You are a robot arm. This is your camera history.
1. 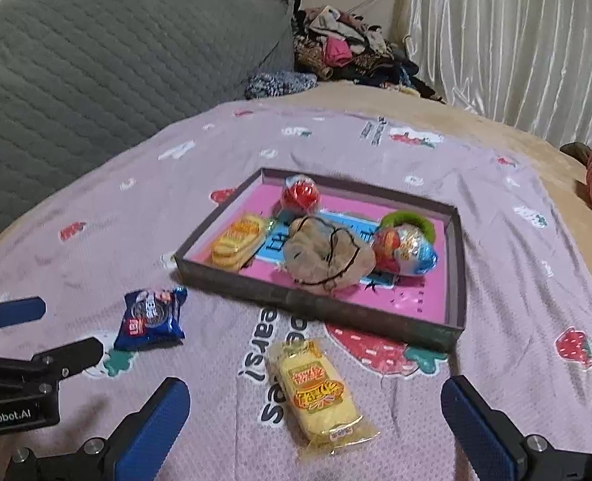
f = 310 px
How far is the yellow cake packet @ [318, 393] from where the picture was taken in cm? 19.0cm
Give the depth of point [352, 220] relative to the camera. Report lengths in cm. 41.4cm
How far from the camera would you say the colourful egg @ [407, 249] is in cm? 29.8cm
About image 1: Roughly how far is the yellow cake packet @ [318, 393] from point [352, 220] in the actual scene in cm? 26.7cm
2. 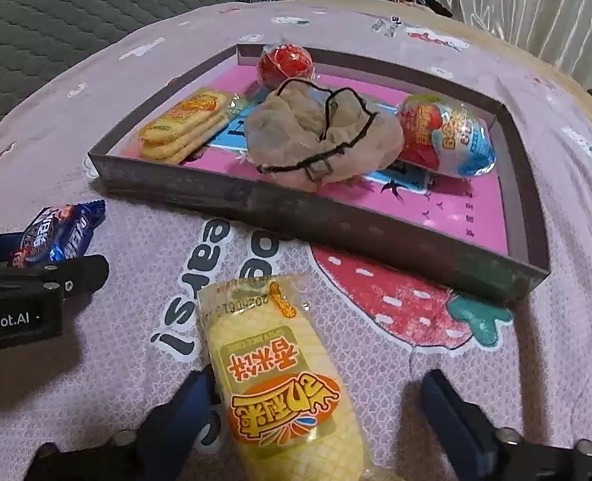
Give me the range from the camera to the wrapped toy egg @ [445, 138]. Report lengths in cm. 16.5cm
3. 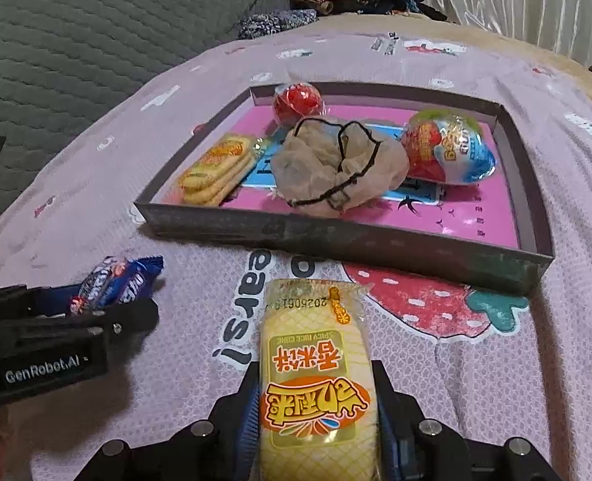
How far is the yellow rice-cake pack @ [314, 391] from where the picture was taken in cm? 8.9cm
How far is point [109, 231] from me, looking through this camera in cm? 25.7cm
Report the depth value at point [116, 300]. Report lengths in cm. 16.3cm
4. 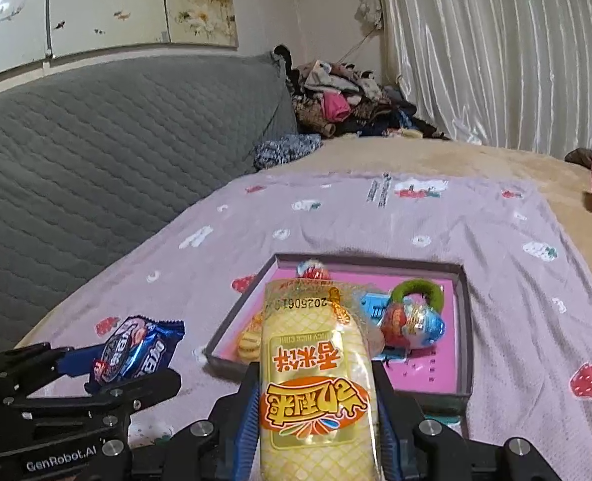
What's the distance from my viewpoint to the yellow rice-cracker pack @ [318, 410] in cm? 8.4cm
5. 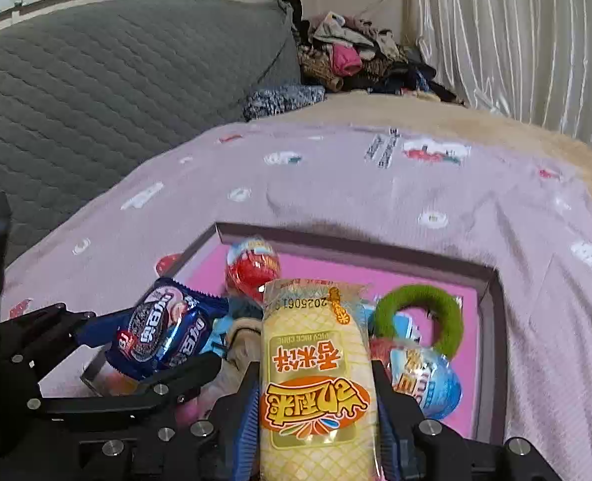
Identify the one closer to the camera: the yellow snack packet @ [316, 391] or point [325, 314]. The yellow snack packet @ [316, 391]
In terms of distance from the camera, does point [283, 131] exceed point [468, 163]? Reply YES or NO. YES
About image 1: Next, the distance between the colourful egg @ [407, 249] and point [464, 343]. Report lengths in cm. 11.1cm
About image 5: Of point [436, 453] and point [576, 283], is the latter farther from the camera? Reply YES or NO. YES
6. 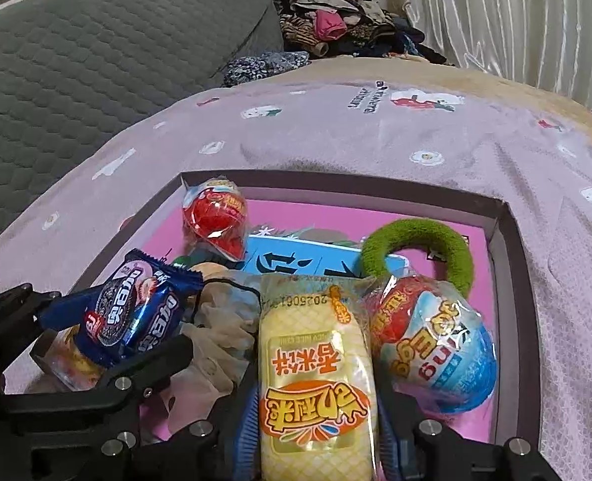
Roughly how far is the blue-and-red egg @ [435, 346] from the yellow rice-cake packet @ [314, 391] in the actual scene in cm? 4.9cm
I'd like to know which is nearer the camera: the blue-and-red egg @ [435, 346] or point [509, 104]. The blue-and-red egg @ [435, 346]
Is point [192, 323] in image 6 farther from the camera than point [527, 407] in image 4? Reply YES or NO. NO
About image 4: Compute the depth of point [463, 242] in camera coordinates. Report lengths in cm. 48.8cm
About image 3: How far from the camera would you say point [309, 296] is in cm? 11.8cm
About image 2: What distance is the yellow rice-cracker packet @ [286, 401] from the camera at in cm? 8.4cm
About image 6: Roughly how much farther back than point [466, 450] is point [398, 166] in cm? 23.4cm
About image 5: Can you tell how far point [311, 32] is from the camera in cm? 154.6cm
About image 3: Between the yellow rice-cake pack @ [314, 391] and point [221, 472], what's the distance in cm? 4.2cm
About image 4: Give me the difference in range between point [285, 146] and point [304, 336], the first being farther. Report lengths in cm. 123.2cm
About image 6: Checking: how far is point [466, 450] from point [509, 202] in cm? 24.5cm
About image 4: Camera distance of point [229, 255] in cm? 59.1cm
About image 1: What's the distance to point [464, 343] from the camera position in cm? 24.6cm
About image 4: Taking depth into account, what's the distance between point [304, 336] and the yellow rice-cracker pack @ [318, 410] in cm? 2.8cm
